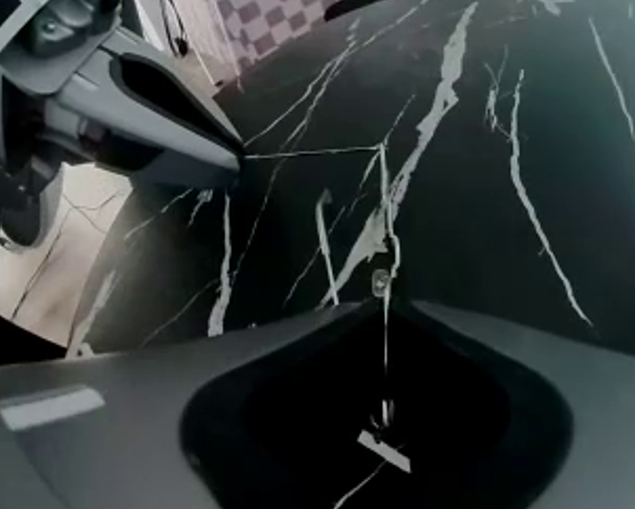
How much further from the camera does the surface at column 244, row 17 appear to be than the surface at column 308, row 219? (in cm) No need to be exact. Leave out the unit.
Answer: 72
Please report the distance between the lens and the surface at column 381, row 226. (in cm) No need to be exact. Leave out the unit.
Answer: 18
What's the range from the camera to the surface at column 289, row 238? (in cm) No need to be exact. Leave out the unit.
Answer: 19
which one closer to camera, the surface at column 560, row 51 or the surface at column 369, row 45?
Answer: surface at column 560, row 51
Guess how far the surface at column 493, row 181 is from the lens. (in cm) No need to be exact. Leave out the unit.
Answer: 17
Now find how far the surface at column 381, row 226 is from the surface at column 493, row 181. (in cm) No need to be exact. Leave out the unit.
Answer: 7
